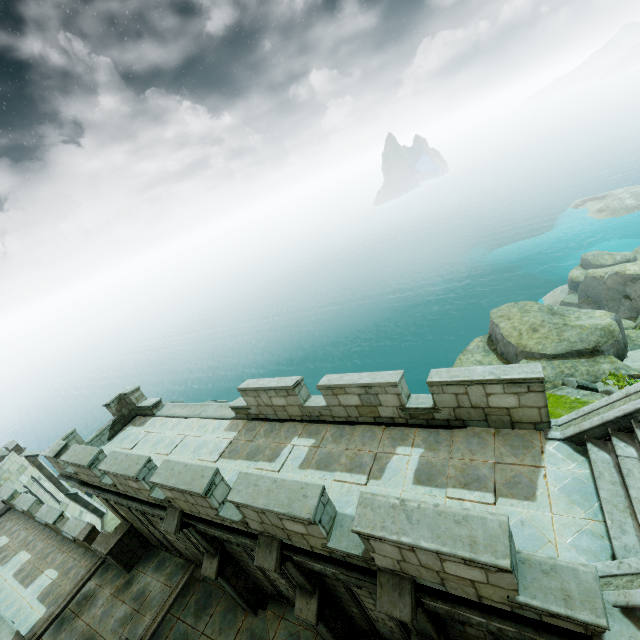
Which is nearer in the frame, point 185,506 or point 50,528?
point 185,506

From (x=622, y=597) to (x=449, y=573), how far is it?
206 cm

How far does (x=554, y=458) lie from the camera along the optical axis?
616cm

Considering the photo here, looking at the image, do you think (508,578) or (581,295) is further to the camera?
(581,295)

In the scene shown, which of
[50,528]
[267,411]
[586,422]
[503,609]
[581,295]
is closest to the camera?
[503,609]

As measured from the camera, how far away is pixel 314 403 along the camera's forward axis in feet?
31.9

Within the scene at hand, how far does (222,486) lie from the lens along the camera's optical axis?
25.3ft

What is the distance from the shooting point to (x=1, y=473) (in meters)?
24.8

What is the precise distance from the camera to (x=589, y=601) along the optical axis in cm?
399

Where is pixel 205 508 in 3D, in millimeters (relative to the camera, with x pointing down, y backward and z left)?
(4565, -7750, 2773)

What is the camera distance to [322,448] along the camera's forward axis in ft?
28.8

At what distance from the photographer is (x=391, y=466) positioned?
24.4 ft

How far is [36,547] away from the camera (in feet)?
57.8

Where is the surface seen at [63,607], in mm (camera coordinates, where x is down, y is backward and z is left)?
(11799, -13133, 10527)

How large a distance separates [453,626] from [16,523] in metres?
27.2

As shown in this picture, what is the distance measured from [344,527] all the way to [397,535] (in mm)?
1553

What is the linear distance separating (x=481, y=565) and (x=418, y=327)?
67090 mm

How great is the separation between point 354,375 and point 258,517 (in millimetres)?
4046

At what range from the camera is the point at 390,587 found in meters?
5.32

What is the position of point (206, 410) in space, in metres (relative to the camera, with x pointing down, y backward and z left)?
(3.70, -13.09, 4.64)

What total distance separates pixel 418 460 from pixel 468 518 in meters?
2.76

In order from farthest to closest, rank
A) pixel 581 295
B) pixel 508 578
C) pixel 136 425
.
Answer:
pixel 581 295 → pixel 136 425 → pixel 508 578

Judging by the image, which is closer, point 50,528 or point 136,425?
point 136,425
